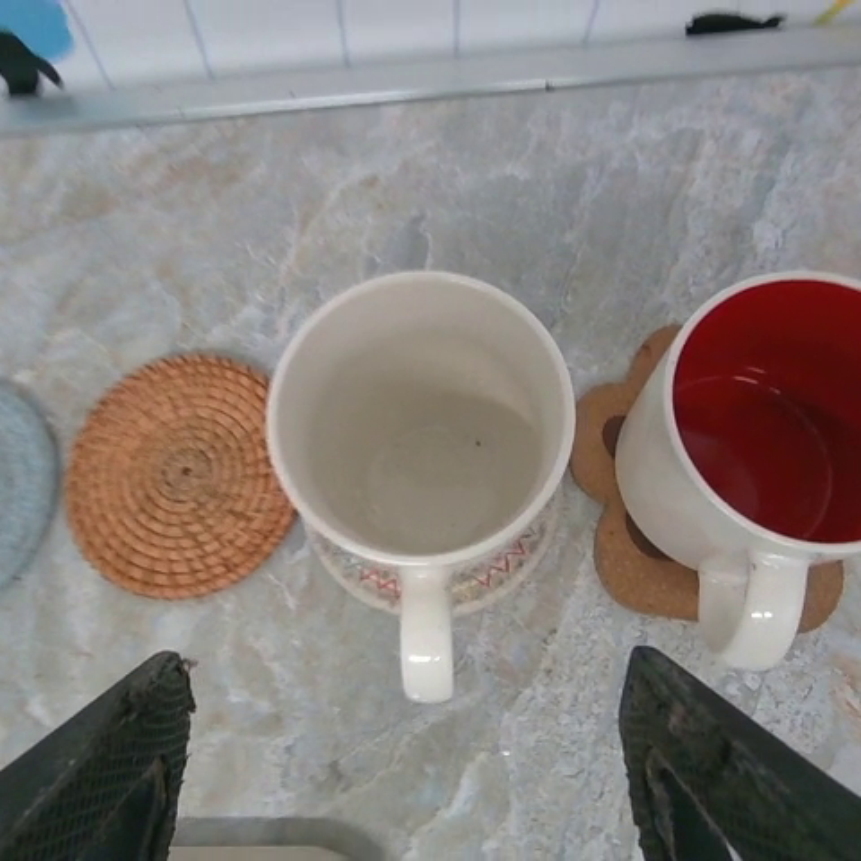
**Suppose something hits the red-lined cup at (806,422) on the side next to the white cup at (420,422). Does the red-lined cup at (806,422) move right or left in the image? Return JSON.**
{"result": "right"}

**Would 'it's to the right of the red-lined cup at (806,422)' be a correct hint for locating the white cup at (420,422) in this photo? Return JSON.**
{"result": "no"}

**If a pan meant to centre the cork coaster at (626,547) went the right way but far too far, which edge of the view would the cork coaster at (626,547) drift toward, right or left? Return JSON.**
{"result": "left"}

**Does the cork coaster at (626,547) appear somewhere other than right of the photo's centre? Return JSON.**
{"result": "no"}

